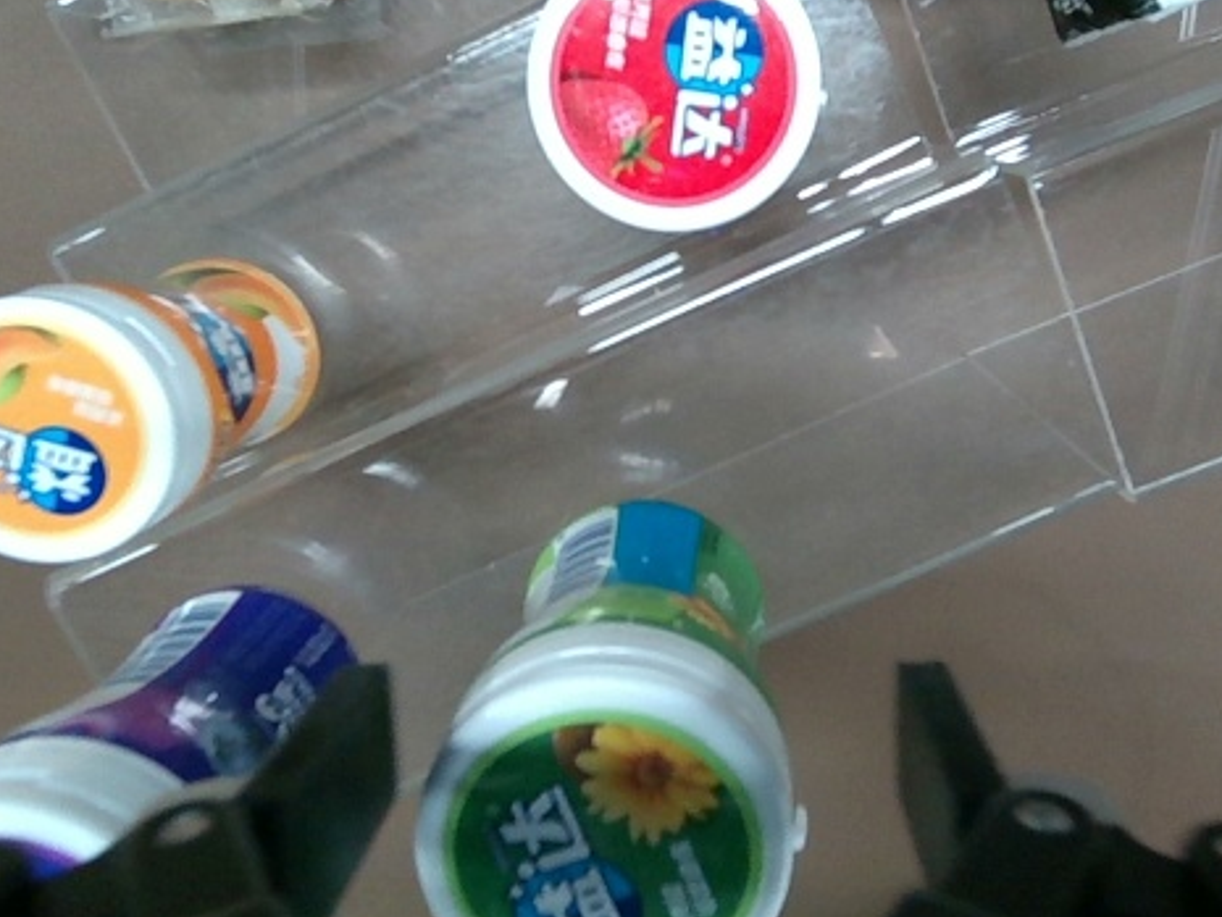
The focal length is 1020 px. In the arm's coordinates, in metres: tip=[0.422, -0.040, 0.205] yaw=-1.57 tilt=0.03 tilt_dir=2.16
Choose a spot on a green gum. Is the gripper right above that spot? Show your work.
Green gum: at (613, 823)
Where the gripper would land: (652, 685)
Offset right in the picture ≈ -0.005 m
Offset up in the picture ≈ -0.014 m
Picture right, in the arm's axes = (cos(yaw), sin(yaw)) = (cos(-1.57), sin(-1.57)) = (0.001, -1.000)
Picture up, in the arm's axes = (-sin(yaw), cos(yaw)) = (1.000, 0.001)
Move = offset right × picture right + offset up × picture up = -0.005 × (0.001, -1.000) + (-0.014) × (1.000, 0.001) = (-0.014, 0.005) m
Target = tip + move = (0.422, -0.040) + (-0.014, 0.005) = (0.408, -0.035) m
Distance to move = √((-0.014)² + 0.005²) = 0.015 m
Lined up (within 0.02 m)? 0.015 < 0.02, so yes
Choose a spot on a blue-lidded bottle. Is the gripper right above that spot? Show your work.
Blue-lidded bottle: at (98, 758)
Where the gripper would land: (652, 685)
Offset right in the picture ≈ -0.086 m
Offset up in the picture ≈ -0.010 m
Picture right, in the arm's axes = (cos(yaw), sin(yaw)) = (cos(-1.57), sin(-1.57)) = (0.001, -1.000)
Picture up, in the arm's axes = (-sin(yaw), cos(yaw)) = (1.000, 0.001)
Move = offset right × picture right + offset up × picture up = -0.086 × (0.001, -1.000) + (-0.010) × (1.000, 0.001) = (-0.010, 0.086) m
Target = tip + move = (0.422, -0.040) + (-0.010, 0.086) = (0.412, 0.046) m
Distance to move = √((-0.010)² + 0.086²) = 0.087 m
Lined up (within 0.02 m)? 0.087 ≥ 0.02, so no
